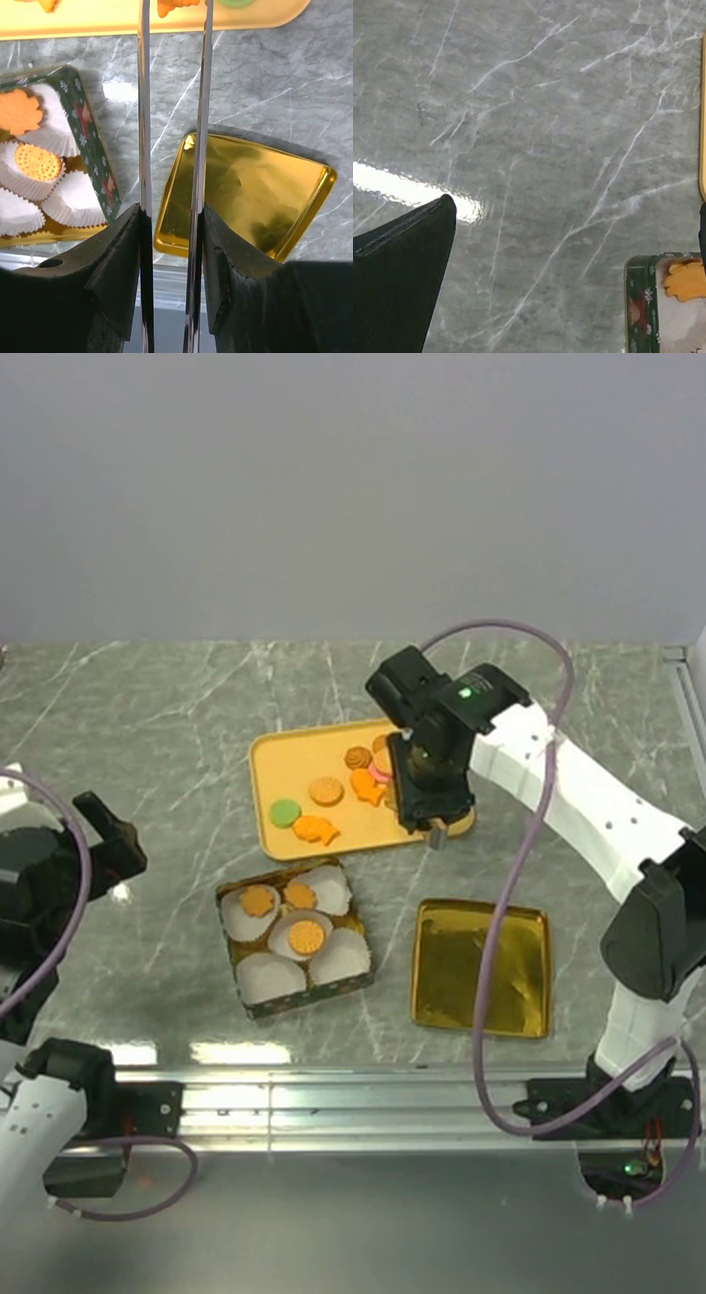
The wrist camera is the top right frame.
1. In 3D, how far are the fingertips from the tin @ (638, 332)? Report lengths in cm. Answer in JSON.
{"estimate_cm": 22.0}
